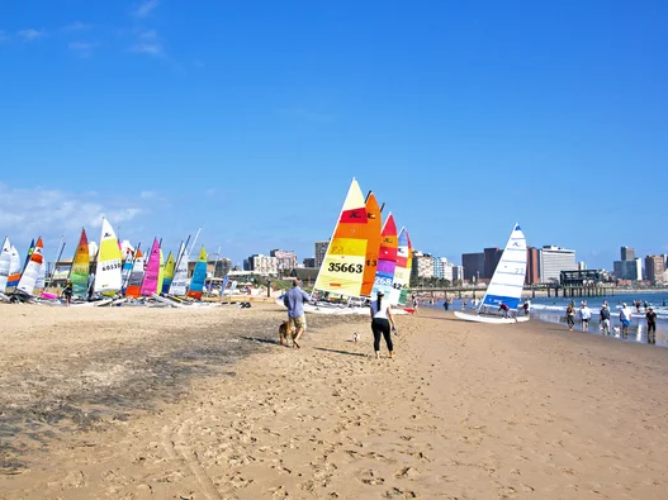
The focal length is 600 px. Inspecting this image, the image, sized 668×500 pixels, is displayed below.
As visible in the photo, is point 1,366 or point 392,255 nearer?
point 1,366

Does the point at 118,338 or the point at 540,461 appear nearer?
the point at 540,461

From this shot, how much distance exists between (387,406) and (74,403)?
4063mm

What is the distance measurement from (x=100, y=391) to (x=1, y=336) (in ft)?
27.5

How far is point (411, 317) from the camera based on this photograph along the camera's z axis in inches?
1458

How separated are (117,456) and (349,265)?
18.9m

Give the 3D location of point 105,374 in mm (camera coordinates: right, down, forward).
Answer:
(-3630, 1979, 9675)

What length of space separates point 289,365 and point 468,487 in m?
7.26

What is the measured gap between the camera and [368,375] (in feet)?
37.2

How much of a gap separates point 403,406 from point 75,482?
483 cm

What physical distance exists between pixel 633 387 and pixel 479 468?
7.19 m

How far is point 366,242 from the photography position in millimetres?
24265

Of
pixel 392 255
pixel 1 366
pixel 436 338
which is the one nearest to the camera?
pixel 1 366

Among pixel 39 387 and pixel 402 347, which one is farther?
pixel 402 347

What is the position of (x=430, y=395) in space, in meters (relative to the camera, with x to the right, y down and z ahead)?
(1.52, 2.30, 9.51)

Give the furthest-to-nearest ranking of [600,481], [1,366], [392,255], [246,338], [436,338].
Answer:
[392,255]
[436,338]
[246,338]
[1,366]
[600,481]

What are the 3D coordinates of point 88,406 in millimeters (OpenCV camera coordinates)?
(-2970, 1900, 7346)

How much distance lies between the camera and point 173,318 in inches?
979

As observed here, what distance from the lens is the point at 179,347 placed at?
14.0 metres

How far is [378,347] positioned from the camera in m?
13.8

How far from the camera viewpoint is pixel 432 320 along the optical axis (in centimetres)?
3380

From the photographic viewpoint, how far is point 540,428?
24.9ft

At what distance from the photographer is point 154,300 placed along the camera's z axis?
118ft
